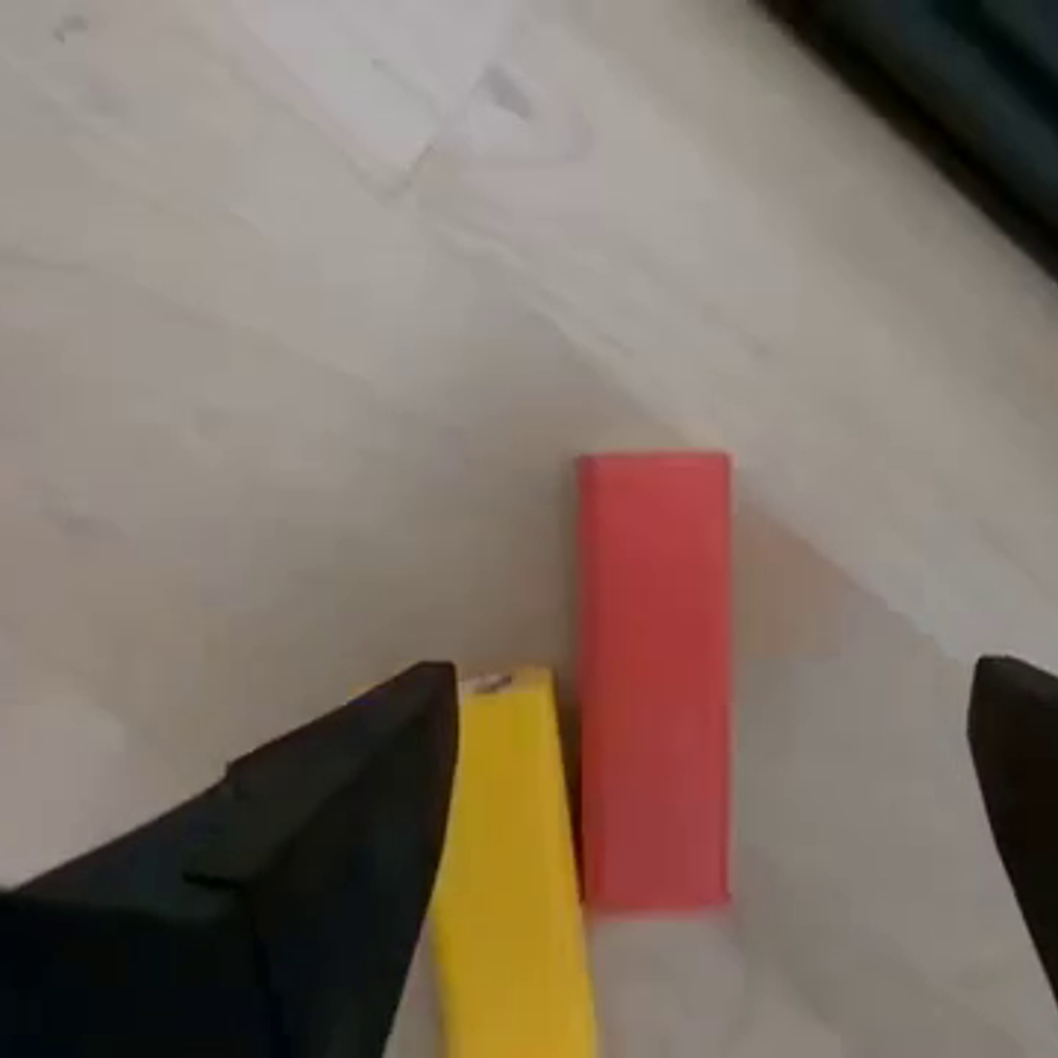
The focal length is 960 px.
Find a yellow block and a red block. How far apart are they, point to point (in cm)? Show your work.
Yellow block: at (509, 927), depth: about 14.6 cm
Red block: at (653, 495), depth: about 14.4 cm
Difference across the image: about 7.0 cm
Depth difference = 14.6 - 14.4 = 0.2 cm
Distance = sqrt(difference across the image^2 + depth difference^2) = sqrt(7.0^2 + 0.2^2) = 7.0 cm
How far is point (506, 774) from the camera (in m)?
0.143
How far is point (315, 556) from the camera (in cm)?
15.4
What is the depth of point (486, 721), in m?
0.142
